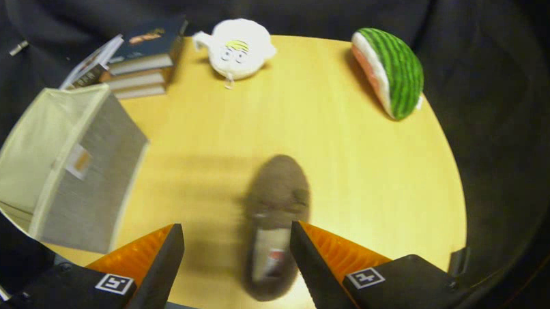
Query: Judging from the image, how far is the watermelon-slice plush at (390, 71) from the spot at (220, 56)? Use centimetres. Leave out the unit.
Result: 37
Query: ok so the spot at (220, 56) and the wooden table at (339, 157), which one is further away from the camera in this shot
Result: spot at (220, 56)
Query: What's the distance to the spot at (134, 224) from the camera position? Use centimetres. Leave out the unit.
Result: 30
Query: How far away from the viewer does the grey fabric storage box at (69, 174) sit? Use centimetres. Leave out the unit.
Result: 19
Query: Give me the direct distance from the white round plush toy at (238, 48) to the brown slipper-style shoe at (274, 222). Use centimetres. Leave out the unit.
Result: 41
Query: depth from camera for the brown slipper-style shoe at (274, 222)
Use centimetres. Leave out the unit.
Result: 25
